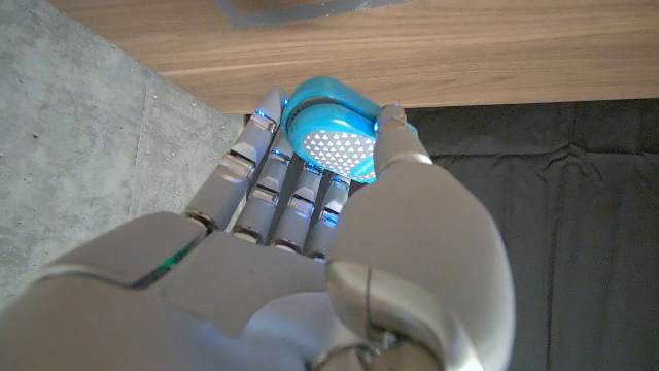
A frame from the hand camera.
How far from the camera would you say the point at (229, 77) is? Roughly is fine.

42 cm

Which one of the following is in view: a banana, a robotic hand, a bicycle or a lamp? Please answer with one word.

Hand

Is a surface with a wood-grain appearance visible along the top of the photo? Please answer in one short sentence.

Yes, a surface with a wood-grain appearance is visible there.

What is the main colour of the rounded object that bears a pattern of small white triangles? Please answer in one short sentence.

The object is mainly turquoise blue.

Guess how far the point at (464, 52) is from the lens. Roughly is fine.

31 cm

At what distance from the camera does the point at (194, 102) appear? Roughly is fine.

51 cm

